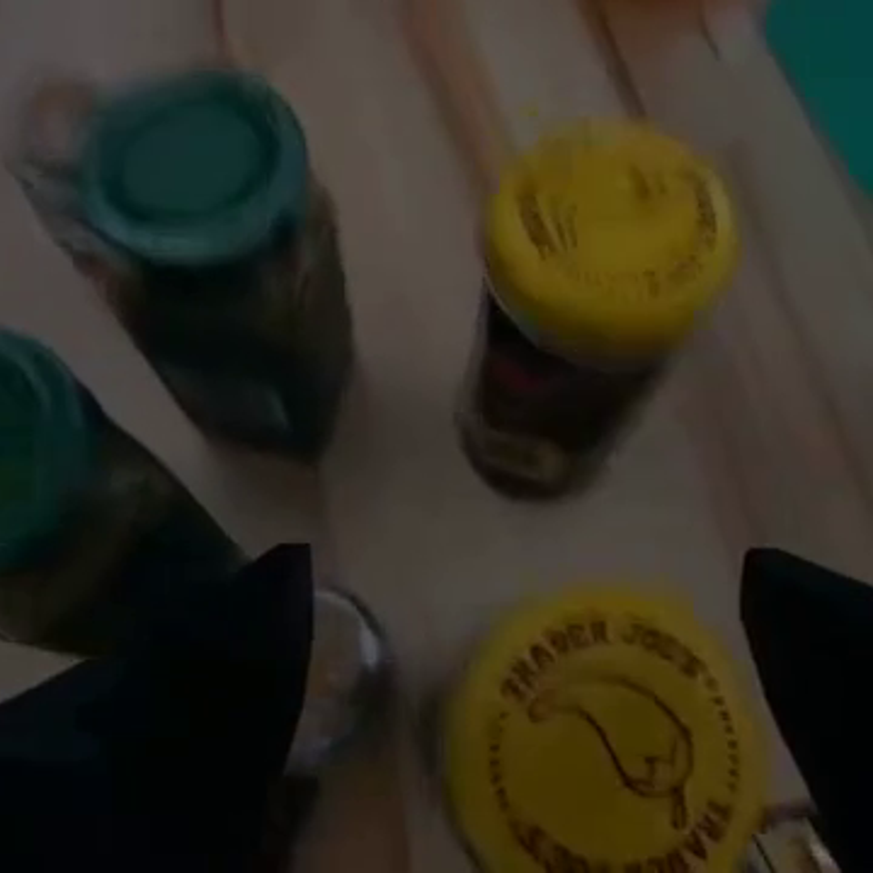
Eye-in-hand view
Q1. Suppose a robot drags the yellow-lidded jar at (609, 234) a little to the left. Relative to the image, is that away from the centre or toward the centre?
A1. Toward the centre.

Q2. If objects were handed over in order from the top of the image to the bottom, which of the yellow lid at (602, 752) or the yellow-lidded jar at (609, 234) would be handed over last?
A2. The yellow lid.

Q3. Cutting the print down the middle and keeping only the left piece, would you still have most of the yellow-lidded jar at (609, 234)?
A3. No.

